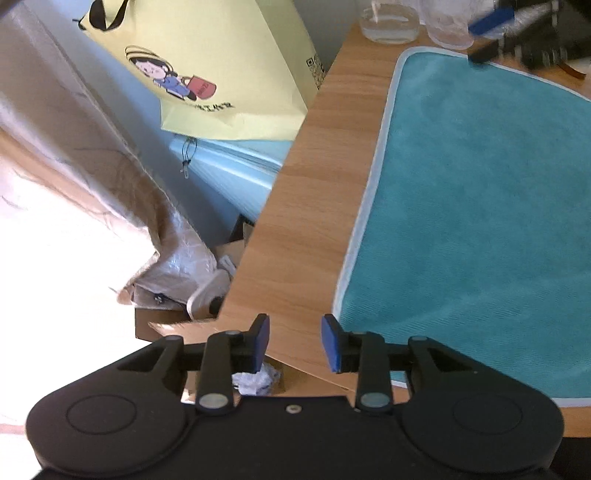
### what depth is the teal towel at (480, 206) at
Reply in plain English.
174 millimetres.

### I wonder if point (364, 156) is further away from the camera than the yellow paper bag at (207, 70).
no

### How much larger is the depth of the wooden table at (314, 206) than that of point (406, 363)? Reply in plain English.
133 millimetres.

